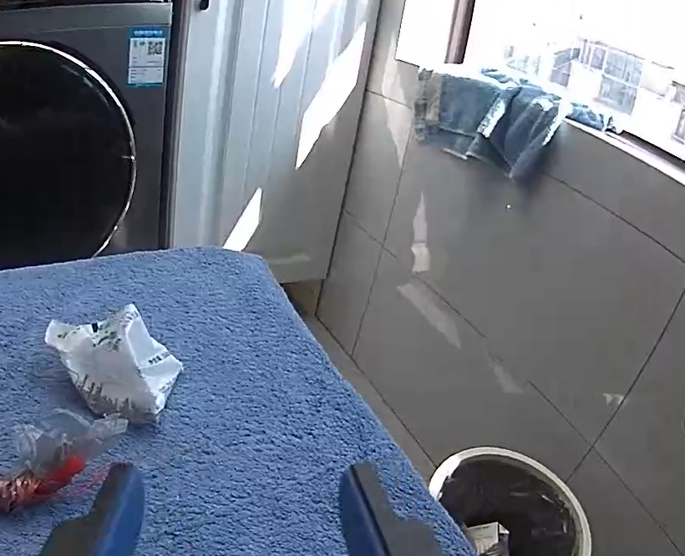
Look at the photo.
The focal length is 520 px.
camera to the surface at 251,409 distance pls
[A] 4.5in
[B] 8.0in
[C] 14.2in
-> C
Please determine how far apart the surface at 475,385 and the surface at 251,409 are.
[A] 24.5in
[B] 6.9in
[C] 16.0in
[D] 10.5in
-> A
Of the two, the surface at 33,334 and the surface at 396,415, which is closest to the camera?
[A] the surface at 33,334
[B] the surface at 396,415
-> A
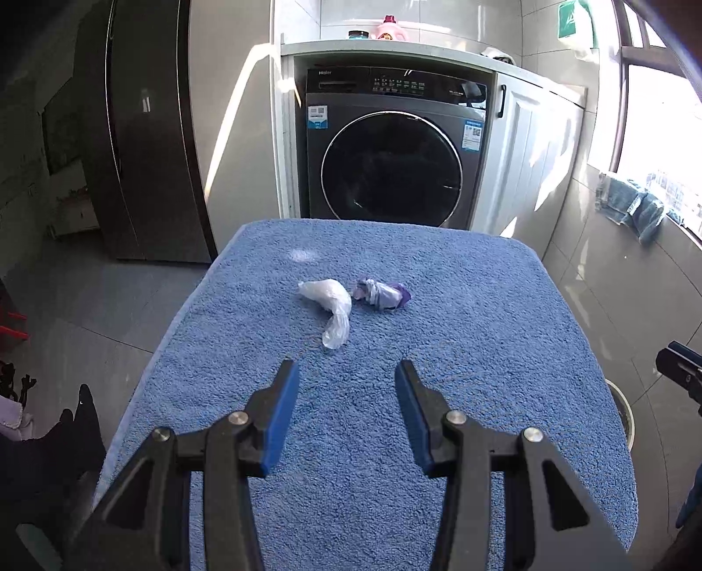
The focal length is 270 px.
camera to the surface at 378,470 distance pls
[A] 7.3in
[B] 4.5in
-> A
Please determine how far apart the surface at 288,353 and the surface at 319,462 are.
[A] 4.8in
[B] 10.1in
[C] 1.1in
[D] 2.3in
-> A
Of the two, the surface at 288,353 and the surface at 319,462, which is closest to the camera?
[A] the surface at 288,353
[B] the surface at 319,462
-> B
